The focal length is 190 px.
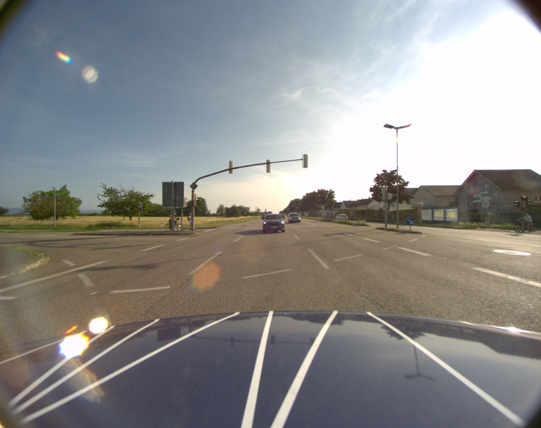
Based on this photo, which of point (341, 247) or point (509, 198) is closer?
point (341, 247)

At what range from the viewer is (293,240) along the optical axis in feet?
38.7

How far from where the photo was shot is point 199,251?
8856mm

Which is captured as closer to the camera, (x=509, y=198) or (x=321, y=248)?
(x=321, y=248)

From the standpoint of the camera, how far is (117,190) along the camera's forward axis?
1522 inches

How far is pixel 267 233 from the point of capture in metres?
15.8

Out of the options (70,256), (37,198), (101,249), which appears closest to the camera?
(70,256)

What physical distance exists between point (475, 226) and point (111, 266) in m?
35.3

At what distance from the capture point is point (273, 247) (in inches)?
369

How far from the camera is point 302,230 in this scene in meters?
17.5

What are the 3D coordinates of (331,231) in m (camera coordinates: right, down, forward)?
(4.98, 1.31, 15.89)

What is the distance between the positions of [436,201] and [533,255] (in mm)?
55474

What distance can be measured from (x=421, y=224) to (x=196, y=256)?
27.9 m

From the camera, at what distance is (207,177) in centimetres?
1718

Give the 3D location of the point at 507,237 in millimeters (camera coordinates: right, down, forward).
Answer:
(16091, 1446, 12973)

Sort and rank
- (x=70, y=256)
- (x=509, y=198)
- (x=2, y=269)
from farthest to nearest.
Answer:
(x=509, y=198) → (x=70, y=256) → (x=2, y=269)

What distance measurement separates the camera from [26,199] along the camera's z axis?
36361 mm

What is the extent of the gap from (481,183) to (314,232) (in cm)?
4594

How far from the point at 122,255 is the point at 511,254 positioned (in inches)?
595

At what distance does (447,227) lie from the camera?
69.9ft

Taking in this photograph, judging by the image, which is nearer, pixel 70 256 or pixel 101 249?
pixel 70 256

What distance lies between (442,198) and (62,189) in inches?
3524

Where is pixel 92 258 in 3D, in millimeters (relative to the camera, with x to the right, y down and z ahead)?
(-7415, 1753, 7876)
